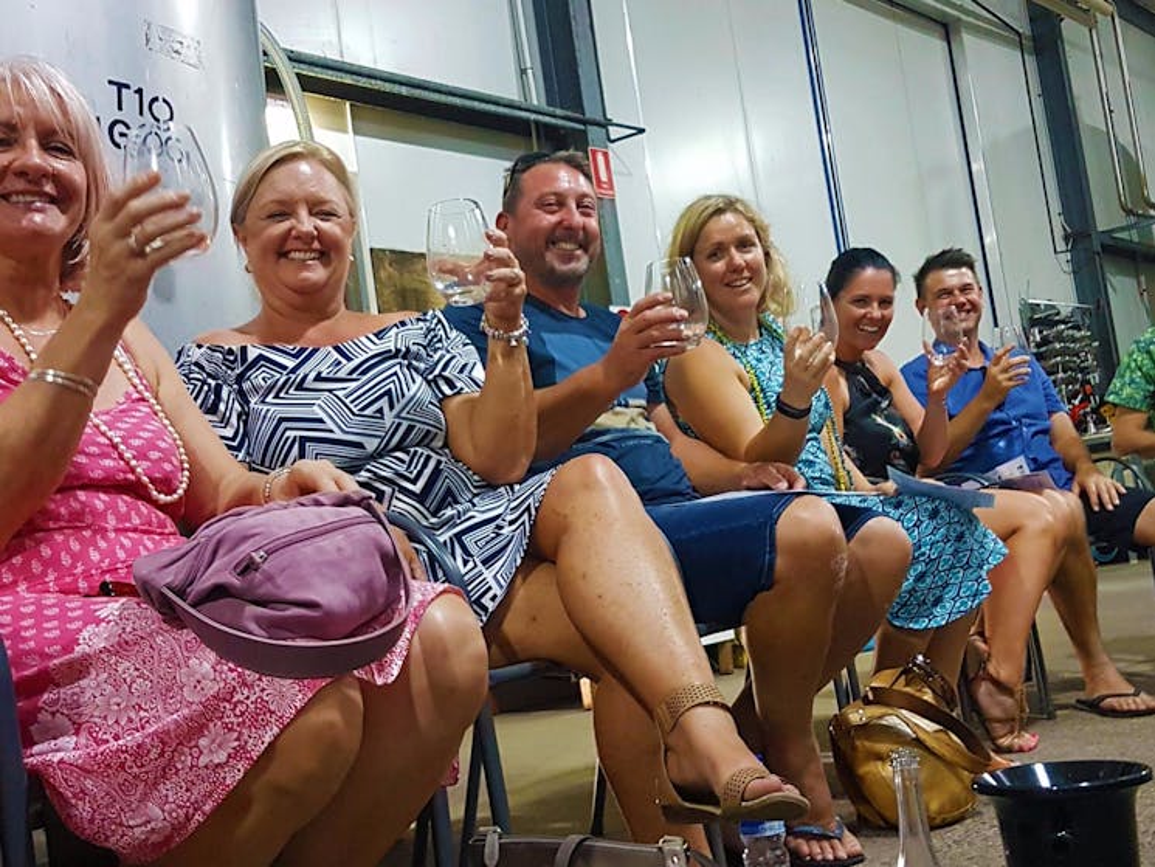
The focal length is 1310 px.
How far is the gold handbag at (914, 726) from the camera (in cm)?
225.0
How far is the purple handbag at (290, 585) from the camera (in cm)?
120.7
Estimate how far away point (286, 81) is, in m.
3.578
